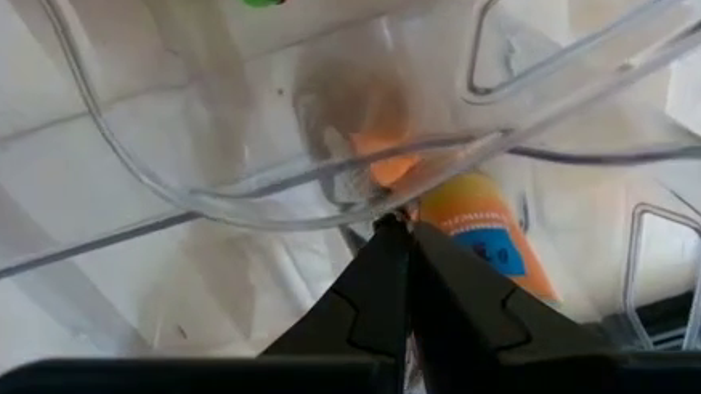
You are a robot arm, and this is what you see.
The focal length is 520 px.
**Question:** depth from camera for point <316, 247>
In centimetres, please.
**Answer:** about 24.3 cm

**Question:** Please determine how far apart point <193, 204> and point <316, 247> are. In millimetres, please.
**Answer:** about 59 mm

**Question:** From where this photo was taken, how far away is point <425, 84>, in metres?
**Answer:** about 0.195 m

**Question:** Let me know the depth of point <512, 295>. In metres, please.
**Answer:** about 0.075 m

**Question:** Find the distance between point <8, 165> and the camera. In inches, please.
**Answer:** about 7.6 in

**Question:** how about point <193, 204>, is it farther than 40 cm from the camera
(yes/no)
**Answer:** no

